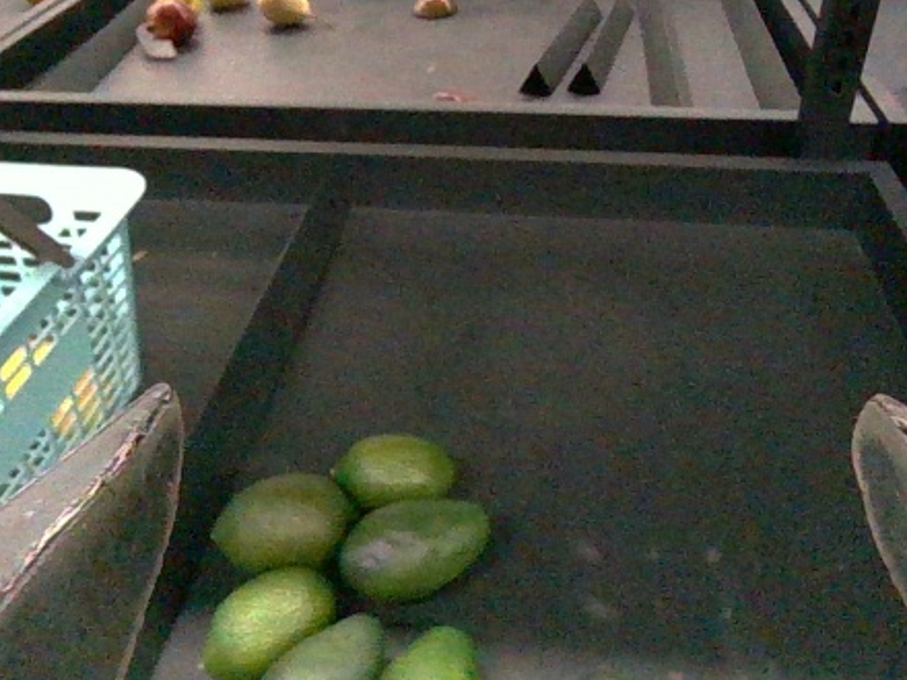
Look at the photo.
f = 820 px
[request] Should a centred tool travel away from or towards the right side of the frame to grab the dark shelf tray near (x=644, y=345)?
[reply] towards
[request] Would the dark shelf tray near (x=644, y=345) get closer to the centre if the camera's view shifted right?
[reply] yes
